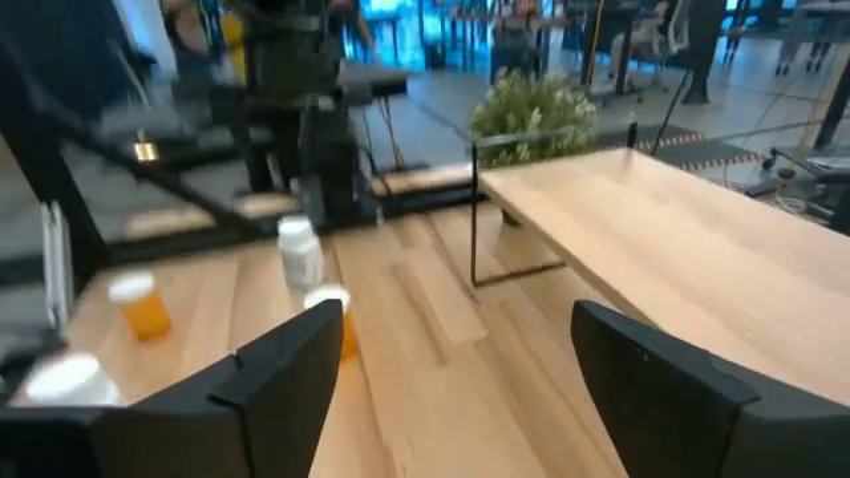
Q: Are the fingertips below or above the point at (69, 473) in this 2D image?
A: above
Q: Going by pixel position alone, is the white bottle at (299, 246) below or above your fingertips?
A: above
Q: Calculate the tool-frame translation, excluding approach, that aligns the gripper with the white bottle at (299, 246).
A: left by 15.7 cm; down by 12.8 cm
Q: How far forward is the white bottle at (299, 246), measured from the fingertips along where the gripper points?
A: 38.0 cm
